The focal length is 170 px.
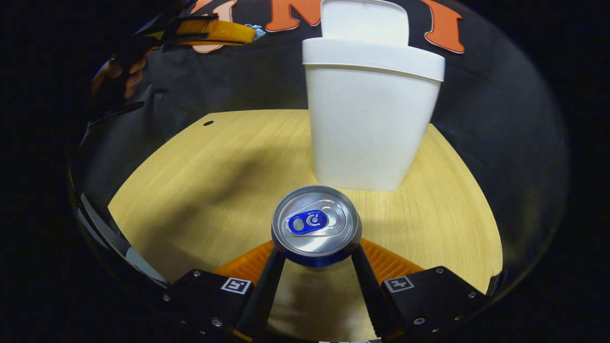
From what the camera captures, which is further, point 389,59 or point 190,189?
point 190,189

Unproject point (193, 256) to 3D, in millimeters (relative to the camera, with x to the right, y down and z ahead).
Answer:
(-177, 152, 189)

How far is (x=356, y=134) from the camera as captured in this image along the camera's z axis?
0.206 meters

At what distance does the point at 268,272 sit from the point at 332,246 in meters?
0.047

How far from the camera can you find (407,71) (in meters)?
0.125

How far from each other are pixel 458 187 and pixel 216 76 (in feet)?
3.254

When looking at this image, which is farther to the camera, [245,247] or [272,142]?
[272,142]

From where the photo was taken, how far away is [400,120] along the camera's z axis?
175 mm

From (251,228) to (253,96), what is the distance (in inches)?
24.58

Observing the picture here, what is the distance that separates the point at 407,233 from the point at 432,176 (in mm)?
184

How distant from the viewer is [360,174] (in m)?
0.259

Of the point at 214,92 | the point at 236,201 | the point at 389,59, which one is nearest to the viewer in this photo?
the point at 389,59

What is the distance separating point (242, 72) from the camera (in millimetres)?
550

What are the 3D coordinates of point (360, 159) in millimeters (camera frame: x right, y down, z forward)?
(81, -20, 237)

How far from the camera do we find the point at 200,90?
0.661 metres

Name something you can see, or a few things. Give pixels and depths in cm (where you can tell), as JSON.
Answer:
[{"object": "blue pop can", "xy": [315, 225], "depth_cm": 10.1}, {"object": "bin", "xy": [369, 117]}, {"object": "round wooden desk", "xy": [230, 175], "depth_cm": 33.9}, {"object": "paper", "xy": [259, 30]}]

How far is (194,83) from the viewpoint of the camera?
623 millimetres

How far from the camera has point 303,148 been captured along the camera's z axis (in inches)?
15.30
